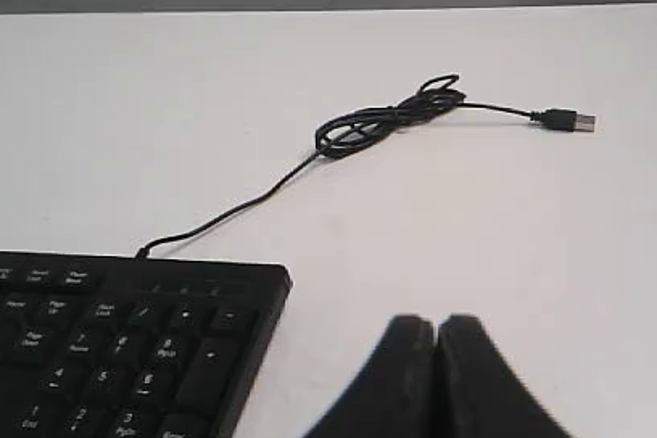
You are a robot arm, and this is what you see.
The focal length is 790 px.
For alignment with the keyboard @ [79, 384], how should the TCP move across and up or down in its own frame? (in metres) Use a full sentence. The in-plane displacement from the gripper axis to the keyboard @ [79, 384] amounts to 0.138 m to the left and 0.111 m down.
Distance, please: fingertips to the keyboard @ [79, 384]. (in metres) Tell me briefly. Straight-line range from the fingertips to the keyboard @ [79, 384]: 0.249 m.
